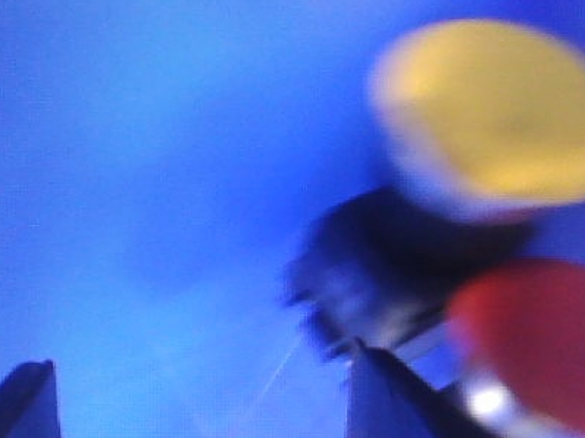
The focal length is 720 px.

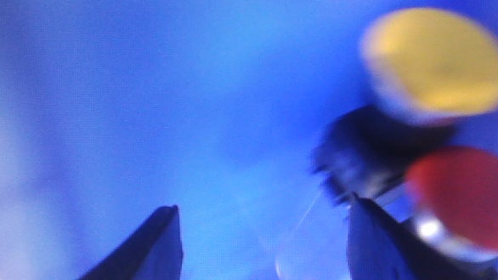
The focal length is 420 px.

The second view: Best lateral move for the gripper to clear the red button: left.
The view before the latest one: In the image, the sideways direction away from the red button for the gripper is left.
